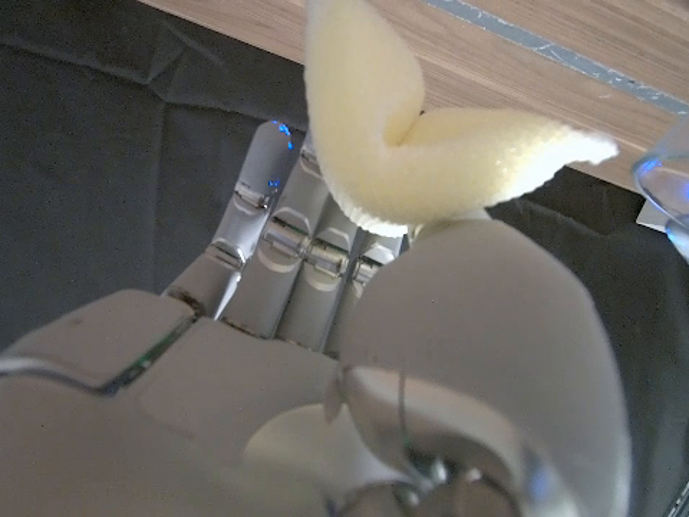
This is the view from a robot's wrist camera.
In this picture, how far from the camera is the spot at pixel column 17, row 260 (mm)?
459 mm
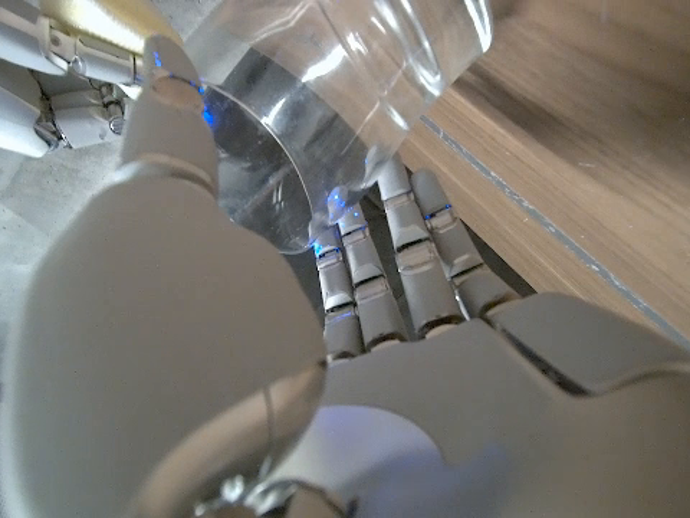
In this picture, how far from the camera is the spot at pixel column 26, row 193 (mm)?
848 mm
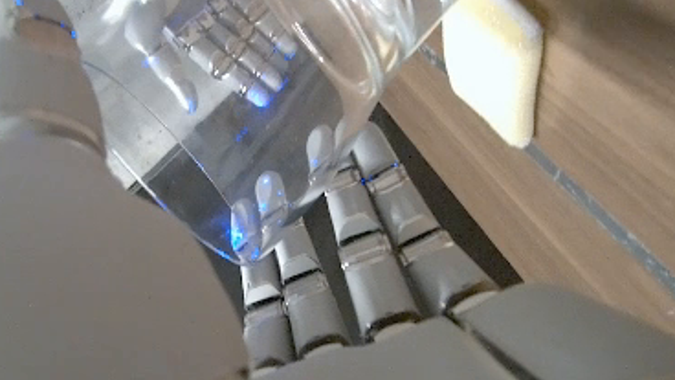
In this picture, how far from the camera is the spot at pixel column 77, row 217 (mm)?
49 mm
